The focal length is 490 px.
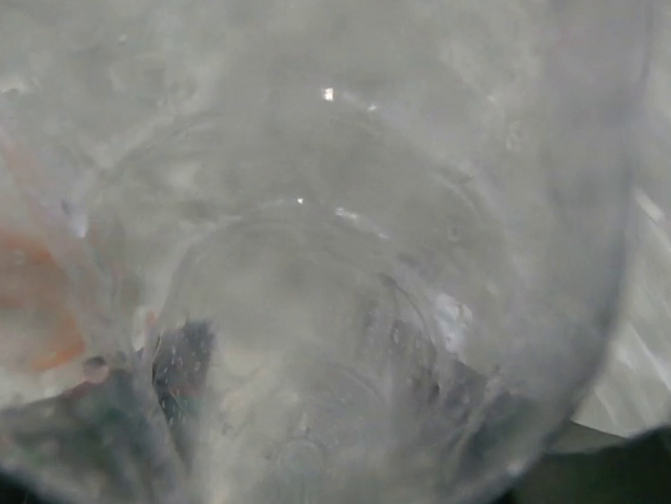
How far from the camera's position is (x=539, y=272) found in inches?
10.77

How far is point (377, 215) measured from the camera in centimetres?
28.7

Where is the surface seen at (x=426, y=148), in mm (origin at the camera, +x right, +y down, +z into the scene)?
(54, -61, 295)

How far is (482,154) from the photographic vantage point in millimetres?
291

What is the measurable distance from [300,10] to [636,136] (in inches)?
8.54

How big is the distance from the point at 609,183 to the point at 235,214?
0.713 ft

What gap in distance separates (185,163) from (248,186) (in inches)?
1.77

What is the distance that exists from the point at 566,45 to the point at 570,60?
10 mm

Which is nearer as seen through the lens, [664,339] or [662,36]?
[664,339]

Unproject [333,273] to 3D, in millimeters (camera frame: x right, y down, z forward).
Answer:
(-2, 12, 276)

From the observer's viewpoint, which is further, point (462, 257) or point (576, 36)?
point (576, 36)

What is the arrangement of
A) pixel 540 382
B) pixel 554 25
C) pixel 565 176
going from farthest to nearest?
pixel 554 25 > pixel 565 176 > pixel 540 382

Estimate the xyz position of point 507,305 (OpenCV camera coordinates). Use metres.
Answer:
(0.095, 0.030, 0.270)

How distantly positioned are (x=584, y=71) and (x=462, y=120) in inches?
3.12

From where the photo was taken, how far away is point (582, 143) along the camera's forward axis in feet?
0.95

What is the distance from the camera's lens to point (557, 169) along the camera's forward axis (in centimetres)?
28.7

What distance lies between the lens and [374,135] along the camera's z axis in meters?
0.30

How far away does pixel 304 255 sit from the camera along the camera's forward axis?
0.28 metres

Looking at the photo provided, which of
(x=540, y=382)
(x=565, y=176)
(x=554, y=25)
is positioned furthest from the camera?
(x=554, y=25)

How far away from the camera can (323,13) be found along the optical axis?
1.023ft

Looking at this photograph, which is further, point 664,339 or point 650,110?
point 650,110

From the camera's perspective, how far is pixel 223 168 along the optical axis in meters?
0.30

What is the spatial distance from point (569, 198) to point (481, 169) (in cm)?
5.2
